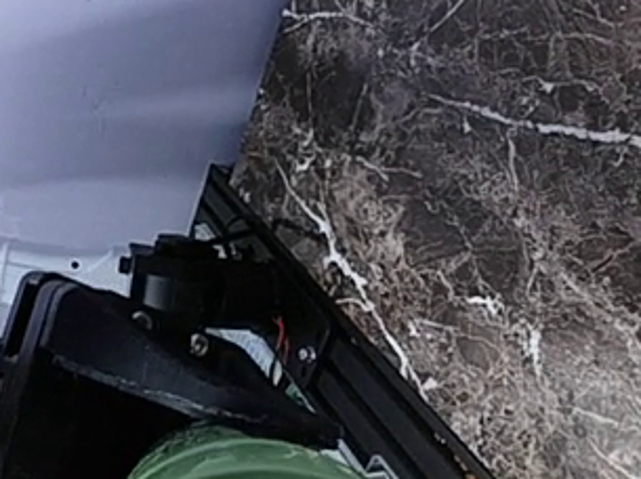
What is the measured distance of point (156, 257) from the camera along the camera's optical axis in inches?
21.54

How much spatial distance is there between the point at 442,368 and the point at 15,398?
33.1 centimetres

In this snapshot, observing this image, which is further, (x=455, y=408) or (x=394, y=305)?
(x=394, y=305)

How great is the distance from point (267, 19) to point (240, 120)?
0.384 feet

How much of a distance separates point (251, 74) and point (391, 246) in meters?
0.332

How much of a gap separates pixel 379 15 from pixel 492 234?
22.2 cm

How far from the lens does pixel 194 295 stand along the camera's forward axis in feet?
1.860

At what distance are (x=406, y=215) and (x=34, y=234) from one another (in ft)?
1.429

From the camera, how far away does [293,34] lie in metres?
0.678

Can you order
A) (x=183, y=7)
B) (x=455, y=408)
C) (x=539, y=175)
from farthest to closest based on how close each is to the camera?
(x=183, y=7), (x=455, y=408), (x=539, y=175)

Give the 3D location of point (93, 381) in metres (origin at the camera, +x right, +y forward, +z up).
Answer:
(-0.062, 0.190, -0.040)

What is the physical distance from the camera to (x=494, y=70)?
0.450m

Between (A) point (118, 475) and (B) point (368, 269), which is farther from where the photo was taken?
(B) point (368, 269)

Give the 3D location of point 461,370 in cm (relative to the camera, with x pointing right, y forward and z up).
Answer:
(9.0, 44.9, -8.4)

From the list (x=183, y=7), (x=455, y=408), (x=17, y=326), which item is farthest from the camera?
(x=183, y=7)

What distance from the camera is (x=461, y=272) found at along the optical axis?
461mm

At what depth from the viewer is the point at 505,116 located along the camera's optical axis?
1.439ft

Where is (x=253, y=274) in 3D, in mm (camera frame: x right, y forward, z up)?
(-58, 625, -30)

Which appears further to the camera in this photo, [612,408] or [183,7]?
[183,7]

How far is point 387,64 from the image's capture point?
0.545 metres

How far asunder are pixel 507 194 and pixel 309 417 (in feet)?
1.011

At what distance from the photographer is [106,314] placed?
176 millimetres

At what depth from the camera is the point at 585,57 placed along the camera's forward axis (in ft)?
1.268
